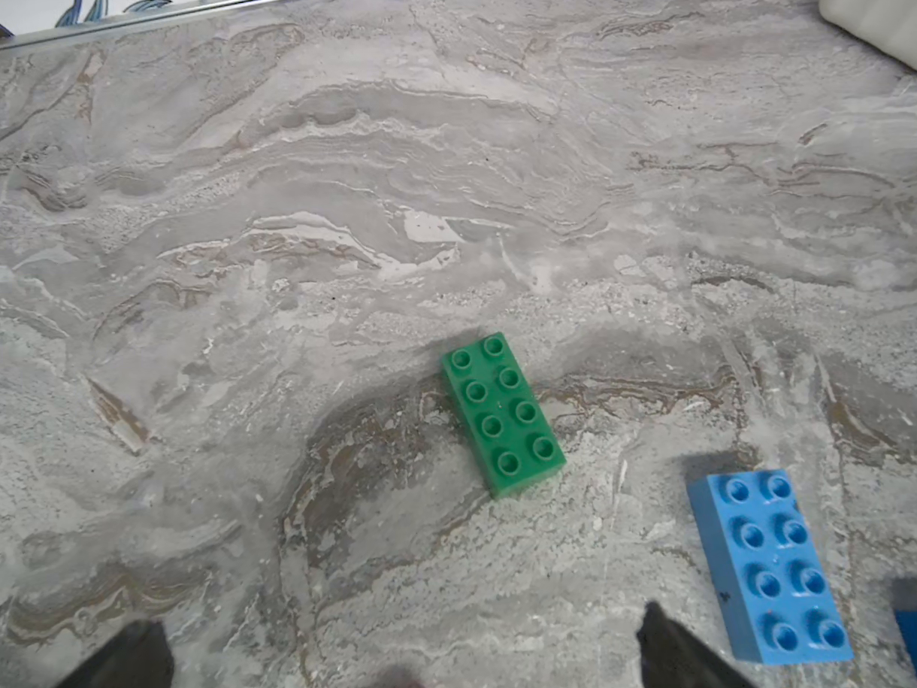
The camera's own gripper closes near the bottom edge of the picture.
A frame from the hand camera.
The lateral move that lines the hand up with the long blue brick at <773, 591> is 13.6cm to the right.
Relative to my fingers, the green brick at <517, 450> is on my right.
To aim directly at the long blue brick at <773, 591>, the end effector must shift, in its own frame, down.
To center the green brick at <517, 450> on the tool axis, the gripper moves 4.8cm to the right and 3.9cm down.
